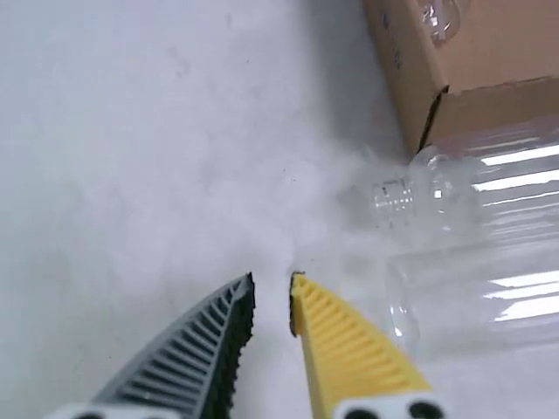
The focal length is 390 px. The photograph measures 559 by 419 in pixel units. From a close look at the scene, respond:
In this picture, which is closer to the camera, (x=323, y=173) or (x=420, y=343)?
(x=420, y=343)

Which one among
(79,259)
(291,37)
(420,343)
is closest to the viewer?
(420,343)

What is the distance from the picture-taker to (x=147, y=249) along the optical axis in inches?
7.11

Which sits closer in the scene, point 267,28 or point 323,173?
point 323,173

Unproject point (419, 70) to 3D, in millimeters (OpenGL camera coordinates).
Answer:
(53, 53, -150)

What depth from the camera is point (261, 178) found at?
18.9 cm

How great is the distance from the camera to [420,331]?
15.5 cm

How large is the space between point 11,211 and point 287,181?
138 millimetres

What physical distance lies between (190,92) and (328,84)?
0.244 feet

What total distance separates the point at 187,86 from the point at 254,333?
13.6 cm

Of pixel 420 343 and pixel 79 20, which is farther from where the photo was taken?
pixel 79 20

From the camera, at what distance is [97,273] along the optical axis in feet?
0.587

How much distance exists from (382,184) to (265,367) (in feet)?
0.308

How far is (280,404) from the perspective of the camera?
0.150m

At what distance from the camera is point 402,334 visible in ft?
0.508

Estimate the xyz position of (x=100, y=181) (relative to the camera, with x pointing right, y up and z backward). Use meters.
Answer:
(-0.090, 0.015, -0.198)

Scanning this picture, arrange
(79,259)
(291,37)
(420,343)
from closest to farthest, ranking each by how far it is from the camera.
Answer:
(420,343) < (79,259) < (291,37)

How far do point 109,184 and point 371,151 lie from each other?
0.130 m

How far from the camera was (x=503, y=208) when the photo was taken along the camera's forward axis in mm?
171

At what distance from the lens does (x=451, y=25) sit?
207 millimetres

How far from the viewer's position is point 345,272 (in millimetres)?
167

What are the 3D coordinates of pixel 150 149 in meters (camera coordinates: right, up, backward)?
(-0.066, 0.031, -0.202)

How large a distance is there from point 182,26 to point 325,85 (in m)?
0.096
